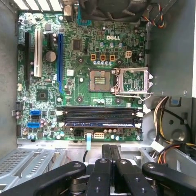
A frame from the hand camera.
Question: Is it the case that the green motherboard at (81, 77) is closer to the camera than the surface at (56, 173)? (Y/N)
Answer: N

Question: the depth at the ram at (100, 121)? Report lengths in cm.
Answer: Roughly 31.0cm.

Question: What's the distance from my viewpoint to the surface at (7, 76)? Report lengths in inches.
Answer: The surface at (7, 76) sits about 10.9in away.

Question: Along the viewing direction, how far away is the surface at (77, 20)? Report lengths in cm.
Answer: Close to 30.2cm.

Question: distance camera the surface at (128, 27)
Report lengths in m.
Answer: Its depth is about 0.312m.

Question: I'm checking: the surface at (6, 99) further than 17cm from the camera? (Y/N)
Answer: Y

